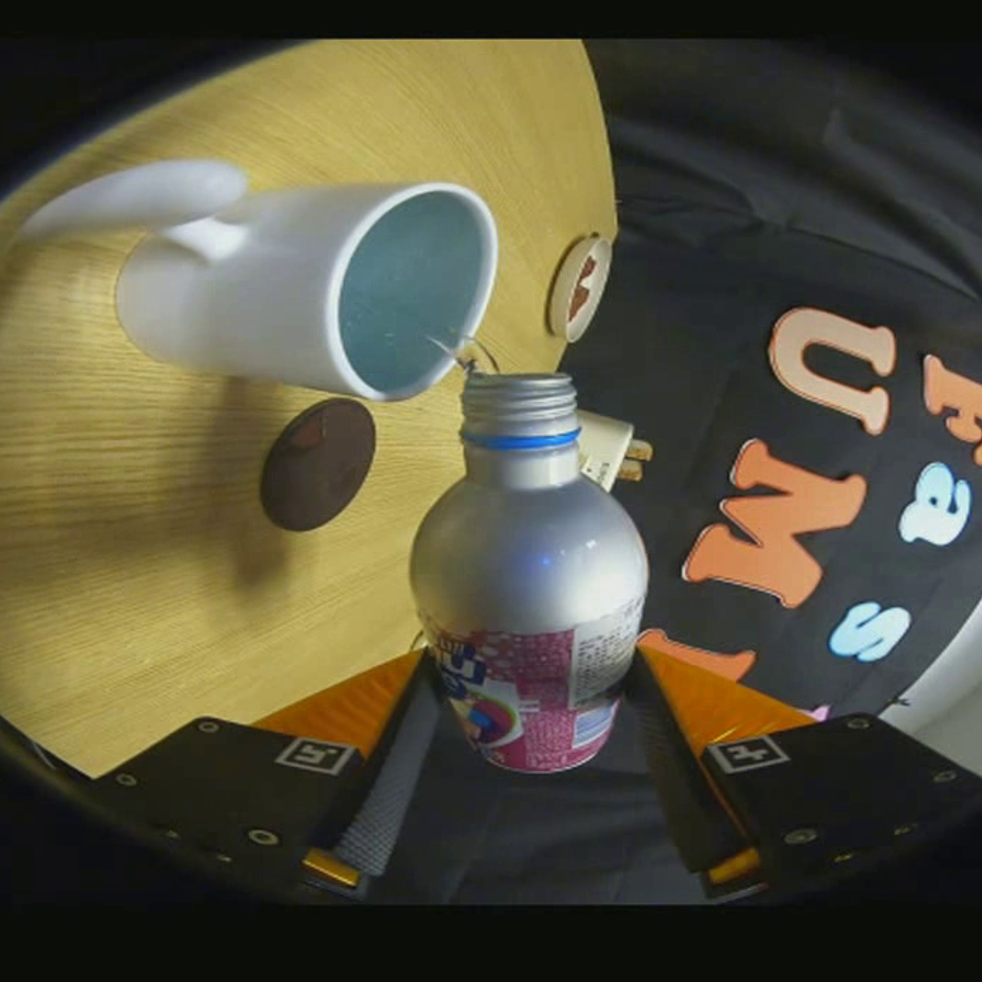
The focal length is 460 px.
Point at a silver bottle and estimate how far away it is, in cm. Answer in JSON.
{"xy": [527, 558], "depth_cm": 10.4}
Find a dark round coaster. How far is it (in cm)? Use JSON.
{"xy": [317, 463], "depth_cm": 25.9}
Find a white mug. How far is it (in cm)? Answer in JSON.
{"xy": [312, 292], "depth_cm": 8.7}
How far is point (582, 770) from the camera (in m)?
0.779
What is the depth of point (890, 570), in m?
0.703
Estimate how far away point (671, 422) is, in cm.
82.6
